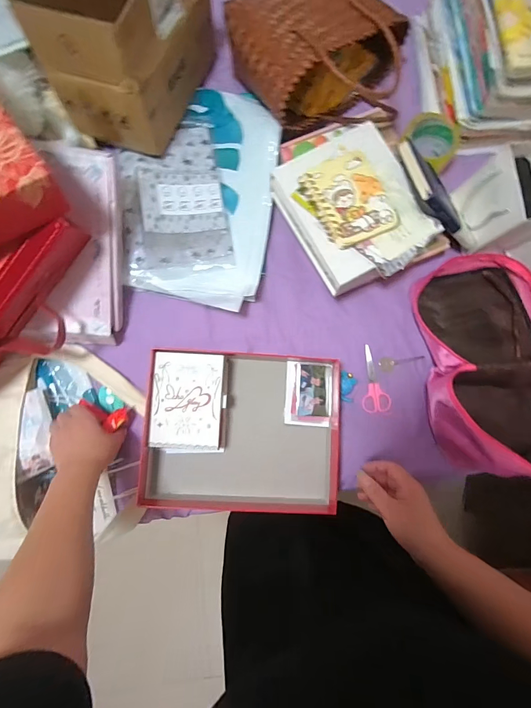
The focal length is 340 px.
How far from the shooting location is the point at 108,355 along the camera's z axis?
576 mm

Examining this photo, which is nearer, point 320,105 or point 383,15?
point 383,15

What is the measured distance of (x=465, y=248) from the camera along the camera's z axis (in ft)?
1.967

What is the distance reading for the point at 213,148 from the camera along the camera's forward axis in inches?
24.27

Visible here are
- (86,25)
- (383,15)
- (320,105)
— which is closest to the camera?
(86,25)

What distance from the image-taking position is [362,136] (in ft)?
1.798

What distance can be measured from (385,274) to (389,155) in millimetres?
191

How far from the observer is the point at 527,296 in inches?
23.03

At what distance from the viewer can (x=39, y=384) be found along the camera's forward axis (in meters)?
0.562

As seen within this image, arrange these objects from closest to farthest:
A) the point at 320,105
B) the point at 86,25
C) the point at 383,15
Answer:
1. the point at 86,25
2. the point at 383,15
3. the point at 320,105

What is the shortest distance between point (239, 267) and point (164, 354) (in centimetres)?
19.6

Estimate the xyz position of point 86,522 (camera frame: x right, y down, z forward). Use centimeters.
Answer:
(-20.9, 19.7, 39.5)

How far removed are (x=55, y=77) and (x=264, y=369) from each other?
1.739ft

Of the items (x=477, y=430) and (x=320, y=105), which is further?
(x=320, y=105)

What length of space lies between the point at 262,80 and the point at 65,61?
28.4cm

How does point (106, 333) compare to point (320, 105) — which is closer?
point (106, 333)

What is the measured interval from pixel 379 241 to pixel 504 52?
350 mm

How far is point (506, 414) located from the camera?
615mm

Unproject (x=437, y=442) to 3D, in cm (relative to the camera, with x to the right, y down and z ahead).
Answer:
(28.8, 14.8, 56.7)

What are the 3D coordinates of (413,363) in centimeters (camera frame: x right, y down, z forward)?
(25.9, 1.7, 59.4)

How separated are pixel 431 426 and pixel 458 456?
2.45 inches

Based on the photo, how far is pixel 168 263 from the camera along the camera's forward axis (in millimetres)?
581

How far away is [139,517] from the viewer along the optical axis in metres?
0.560
